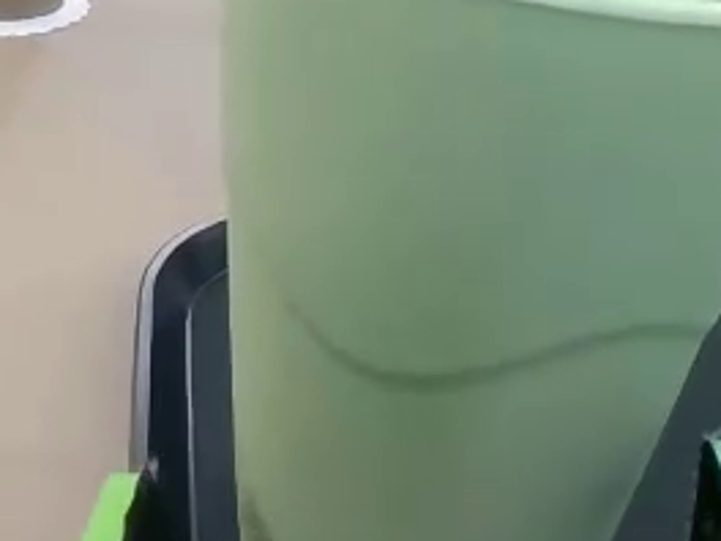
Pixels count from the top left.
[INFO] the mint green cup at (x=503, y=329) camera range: 115 mm
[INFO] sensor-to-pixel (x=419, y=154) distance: 105 mm
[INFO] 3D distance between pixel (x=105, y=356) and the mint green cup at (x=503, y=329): 199 mm
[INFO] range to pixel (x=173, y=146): 419 mm
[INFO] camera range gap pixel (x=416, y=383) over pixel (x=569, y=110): 24 mm
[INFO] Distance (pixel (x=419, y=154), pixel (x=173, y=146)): 329 mm
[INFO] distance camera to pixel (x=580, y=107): 98 mm
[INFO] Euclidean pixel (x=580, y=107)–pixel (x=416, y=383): 42 mm
